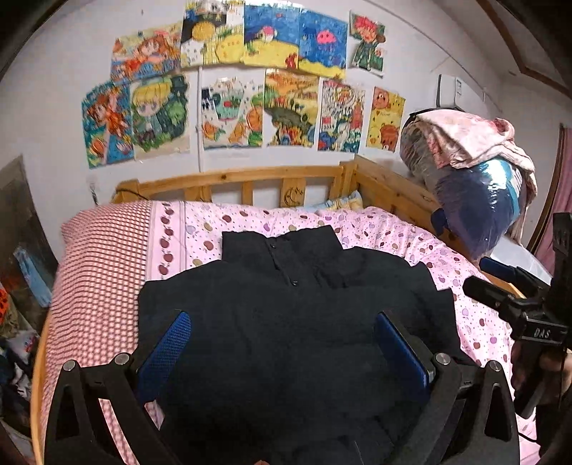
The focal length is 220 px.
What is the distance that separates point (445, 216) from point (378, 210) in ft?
0.75

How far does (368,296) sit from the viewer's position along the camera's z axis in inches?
12.41

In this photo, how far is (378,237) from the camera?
1.740 feet

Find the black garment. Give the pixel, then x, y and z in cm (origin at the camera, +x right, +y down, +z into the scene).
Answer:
[297,322], at (1.9, 9.3, 26.9)

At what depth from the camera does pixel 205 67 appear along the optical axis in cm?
59.9

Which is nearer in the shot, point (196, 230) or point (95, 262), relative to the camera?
point (95, 262)

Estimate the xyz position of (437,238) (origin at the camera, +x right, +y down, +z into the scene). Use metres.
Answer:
(0.519, -0.036, 0.604)

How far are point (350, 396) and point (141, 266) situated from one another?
0.35 m

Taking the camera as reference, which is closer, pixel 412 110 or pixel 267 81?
pixel 267 81

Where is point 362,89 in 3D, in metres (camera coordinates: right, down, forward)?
(0.399, -0.796, 0.836)

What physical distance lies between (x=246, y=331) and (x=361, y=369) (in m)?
0.14

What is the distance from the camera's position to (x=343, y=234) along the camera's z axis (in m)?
0.52

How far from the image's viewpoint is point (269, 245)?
413 millimetres

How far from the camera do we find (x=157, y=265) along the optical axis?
0.33 m

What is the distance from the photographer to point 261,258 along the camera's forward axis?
0.38 meters

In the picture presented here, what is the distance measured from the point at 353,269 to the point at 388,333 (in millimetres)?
297

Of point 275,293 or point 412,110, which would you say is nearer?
point 275,293

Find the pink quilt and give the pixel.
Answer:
[476,322]

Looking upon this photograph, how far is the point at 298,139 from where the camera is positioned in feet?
3.02
